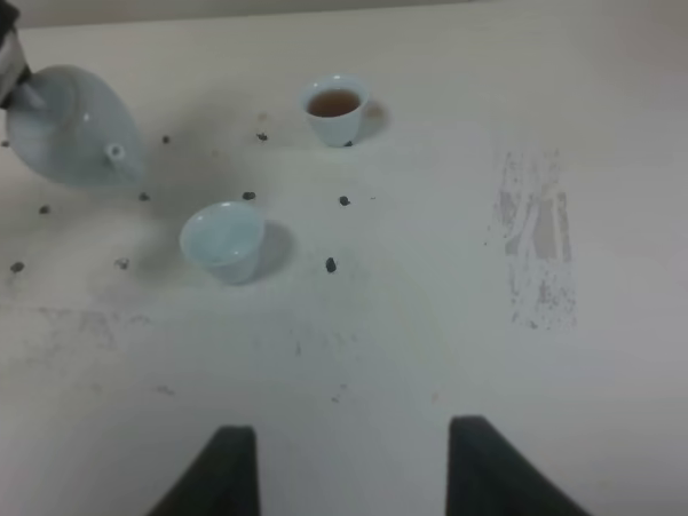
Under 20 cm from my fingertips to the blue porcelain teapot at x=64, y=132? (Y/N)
N

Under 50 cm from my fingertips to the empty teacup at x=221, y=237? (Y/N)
Y

